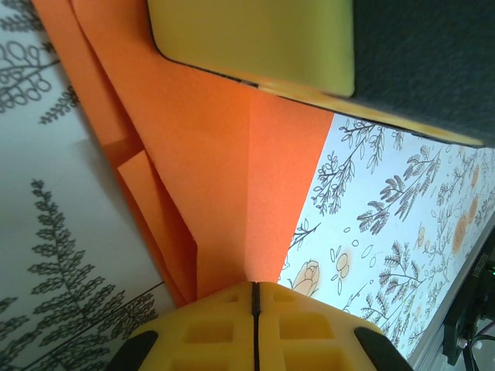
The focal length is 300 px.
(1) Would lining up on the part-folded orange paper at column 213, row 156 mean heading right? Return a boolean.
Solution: false
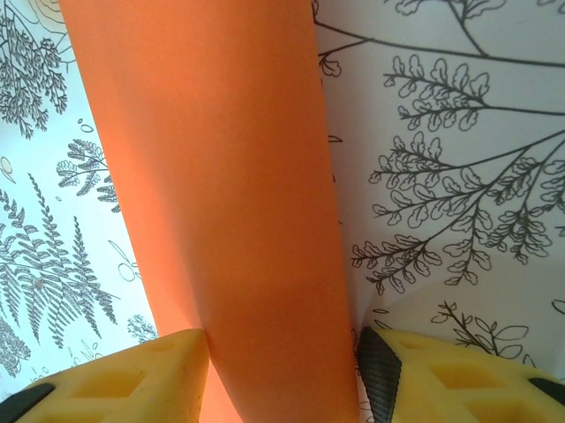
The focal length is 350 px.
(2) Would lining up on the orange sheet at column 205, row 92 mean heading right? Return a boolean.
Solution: false
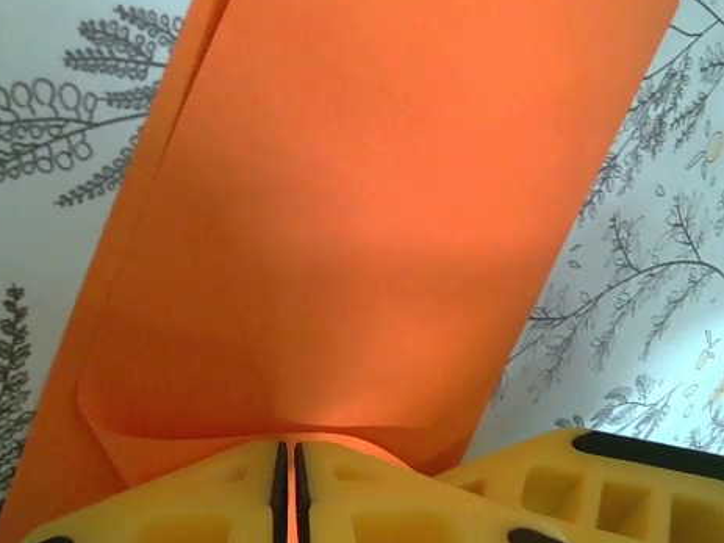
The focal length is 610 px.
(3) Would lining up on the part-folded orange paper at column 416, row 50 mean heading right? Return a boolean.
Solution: true
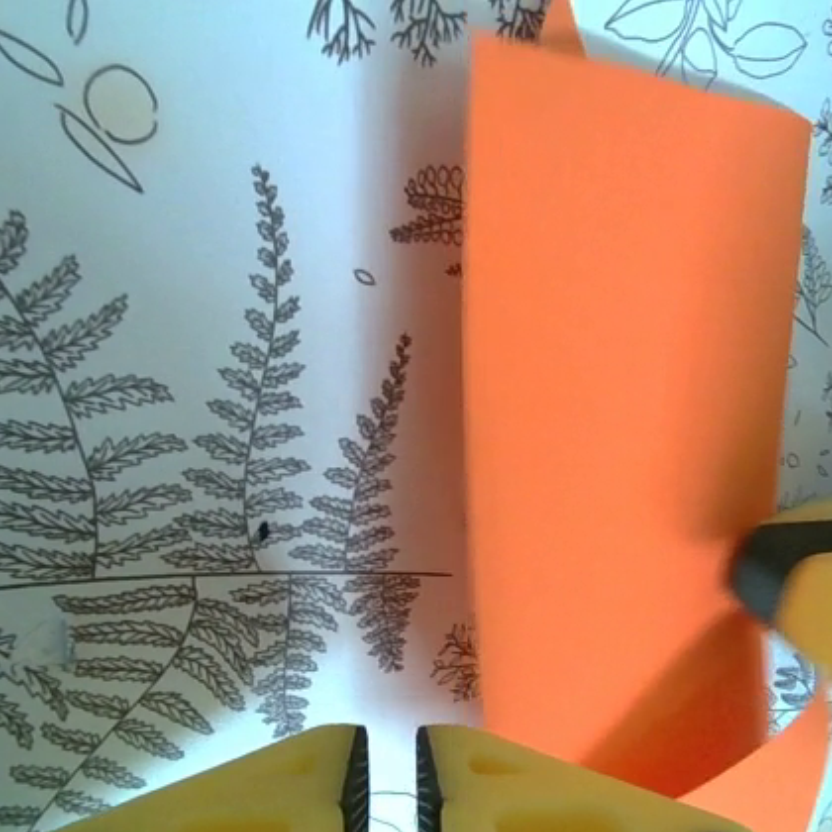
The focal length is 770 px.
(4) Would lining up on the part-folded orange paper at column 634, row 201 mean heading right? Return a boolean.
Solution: true
